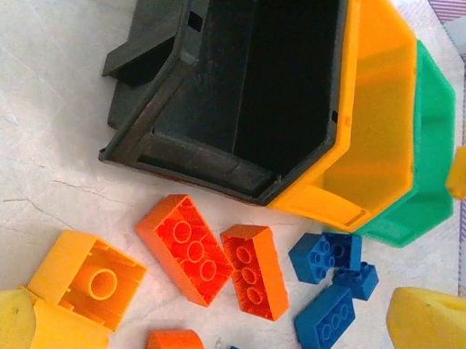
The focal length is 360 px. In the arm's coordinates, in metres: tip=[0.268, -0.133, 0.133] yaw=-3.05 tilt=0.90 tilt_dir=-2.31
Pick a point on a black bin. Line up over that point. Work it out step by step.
Black bin: at (225, 68)
Spot straight below the gripper: (83, 271)
Error right in the image ≈ 0.117 m
Error up in the image ≈ 0.129 m
Image right, in the arm's axes = (cos(yaw), sin(yaw)) = (cos(-3.05), sin(-3.05)) = (-0.996, -0.091)
Image up, in the arm's axes = (-sin(yaw), cos(yaw)) = (0.091, -0.996)
Move = error right × image right + error up × image up = 0.117 × (-0.996, -0.091) + 0.129 × (0.091, -0.996) = (-0.105, -0.139) m
Target = tip + move = (0.268, -0.133) + (-0.105, -0.139) = (0.163, -0.272) m
Distance to move = √((-0.105)² + (-0.139)²) = 0.174 m
Lined up before the move (within 0.02 m)? 0.174 ≥ 0.02, so no
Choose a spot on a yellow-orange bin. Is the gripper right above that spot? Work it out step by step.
Yellow-orange bin: at (363, 174)
Spot straight below the gripper: (83, 271)
Error right in the image ≈ 0.248 m
Error up in the image ≈ 0.055 m
Image right, in the arm's axes = (cos(yaw), sin(yaw)) = (cos(-3.05), sin(-3.05)) = (-0.996, -0.091)
Image up, in the arm's axes = (-sin(yaw), cos(yaw)) = (0.091, -0.996)
Move = error right × image right + error up × image up = 0.248 × (-0.996, -0.091) + 0.055 × (0.091, -0.996) = (-0.242, -0.077) m
Target = tip + move = (0.268, -0.133) + (-0.242, -0.077) = (0.026, -0.210) m
Distance to move = √((-0.242)² + (-0.077)²) = 0.254 m
Lined up (within 0.02 m)? 0.254 ≥ 0.02, so no
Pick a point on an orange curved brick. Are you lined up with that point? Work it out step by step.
Orange curved brick: at (249, 243)
Spot straight below the gripper: (83, 271)
Error right in the image ≈ 0.124 m
Error up in the image ≈ 0.002 m
Image right, in the arm's axes = (cos(yaw), sin(yaw)) = (cos(-3.05), sin(-3.05)) = (-0.996, -0.091)
Image up, in the arm's axes = (-sin(yaw), cos(yaw)) = (0.091, -0.996)
Move = error right × image right + error up × image up = 0.124 × (-0.996, -0.091) + 0.002 × (0.091, -0.996) = (-0.123, -0.013) m
Target = tip + move = (0.268, -0.133) + (-0.123, -0.013) = (0.145, -0.146) m
Distance to move = √((-0.123)² + (-0.013)²) = 0.124 m
Lined up (within 0.02 m)? 0.124 ≥ 0.02, so no
